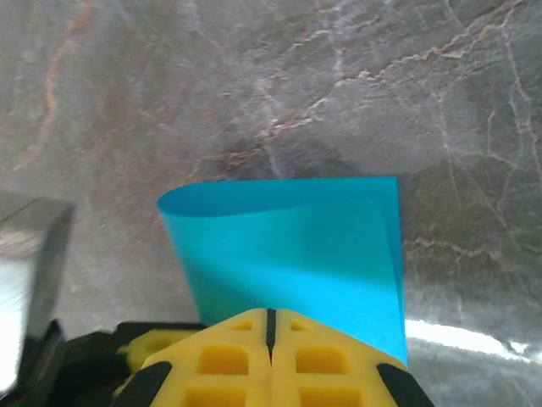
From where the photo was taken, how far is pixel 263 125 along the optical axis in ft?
0.37

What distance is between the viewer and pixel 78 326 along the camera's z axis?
26.6 cm

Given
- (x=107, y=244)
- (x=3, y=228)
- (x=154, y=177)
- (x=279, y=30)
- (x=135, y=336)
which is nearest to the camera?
(x=3, y=228)

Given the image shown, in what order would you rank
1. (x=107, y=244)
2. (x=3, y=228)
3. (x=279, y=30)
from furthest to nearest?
1. (x=107, y=244)
2. (x=279, y=30)
3. (x=3, y=228)

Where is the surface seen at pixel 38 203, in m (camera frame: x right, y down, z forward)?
(-0.071, 0.001, 0.098)

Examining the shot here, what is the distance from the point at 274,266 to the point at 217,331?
1.60 inches

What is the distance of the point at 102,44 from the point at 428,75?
5.69 inches

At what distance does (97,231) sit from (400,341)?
0.18m

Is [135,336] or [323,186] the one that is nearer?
[323,186]

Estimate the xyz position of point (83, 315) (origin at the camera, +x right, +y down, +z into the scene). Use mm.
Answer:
(-147, 88, 253)

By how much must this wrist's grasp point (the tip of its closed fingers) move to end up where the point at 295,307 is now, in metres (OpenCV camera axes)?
(0.007, 0.002, 0.022)

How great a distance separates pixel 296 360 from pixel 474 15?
85 mm

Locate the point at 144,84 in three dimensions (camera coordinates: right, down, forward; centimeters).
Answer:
(-5.7, -5.1, 14.3)

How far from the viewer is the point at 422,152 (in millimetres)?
88

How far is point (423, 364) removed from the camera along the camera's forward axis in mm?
104

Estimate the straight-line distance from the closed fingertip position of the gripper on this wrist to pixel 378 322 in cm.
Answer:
3.7

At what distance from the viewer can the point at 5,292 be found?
8.2 centimetres

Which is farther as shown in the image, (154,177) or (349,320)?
(154,177)

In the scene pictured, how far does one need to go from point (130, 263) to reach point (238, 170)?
0.347ft

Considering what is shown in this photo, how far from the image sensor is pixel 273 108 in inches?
4.33

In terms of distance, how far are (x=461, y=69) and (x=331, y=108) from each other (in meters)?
0.04

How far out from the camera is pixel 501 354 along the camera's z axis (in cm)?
9.0

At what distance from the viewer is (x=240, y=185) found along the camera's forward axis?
0.12 meters

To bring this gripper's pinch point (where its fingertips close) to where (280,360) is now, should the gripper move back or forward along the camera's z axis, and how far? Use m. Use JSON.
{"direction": "back", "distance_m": 0.030}

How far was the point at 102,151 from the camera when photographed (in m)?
0.18

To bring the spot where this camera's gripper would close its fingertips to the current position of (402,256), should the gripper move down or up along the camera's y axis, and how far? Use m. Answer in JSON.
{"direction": "up", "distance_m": 0.019}

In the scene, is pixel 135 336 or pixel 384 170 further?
pixel 135 336
